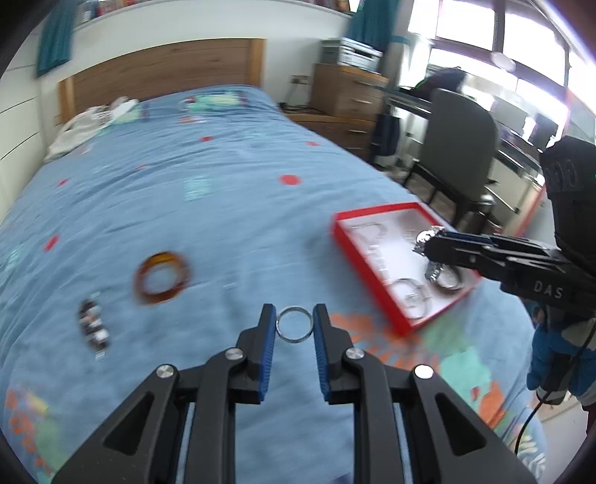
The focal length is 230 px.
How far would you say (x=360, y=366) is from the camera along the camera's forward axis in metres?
0.07

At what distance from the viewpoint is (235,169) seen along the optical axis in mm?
504

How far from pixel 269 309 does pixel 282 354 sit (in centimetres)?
12.9

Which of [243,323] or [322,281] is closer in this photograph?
[243,323]

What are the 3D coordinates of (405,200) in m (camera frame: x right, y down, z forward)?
(0.265, -0.121, 0.496)

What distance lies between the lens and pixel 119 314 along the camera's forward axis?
216 millimetres

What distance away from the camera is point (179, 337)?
0.707 ft

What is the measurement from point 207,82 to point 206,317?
165.1 cm

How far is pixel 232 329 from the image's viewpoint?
232 millimetres

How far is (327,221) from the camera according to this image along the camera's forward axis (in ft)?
1.29

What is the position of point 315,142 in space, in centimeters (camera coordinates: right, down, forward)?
(7.0, -37.7, 73.6)

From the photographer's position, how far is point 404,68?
1.30m

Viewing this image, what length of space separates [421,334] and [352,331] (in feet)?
0.32

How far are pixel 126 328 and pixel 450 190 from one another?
3.919ft

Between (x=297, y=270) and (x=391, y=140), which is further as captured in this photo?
(x=391, y=140)

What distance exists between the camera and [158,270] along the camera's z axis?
0.894 ft

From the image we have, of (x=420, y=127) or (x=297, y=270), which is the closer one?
(x=297, y=270)
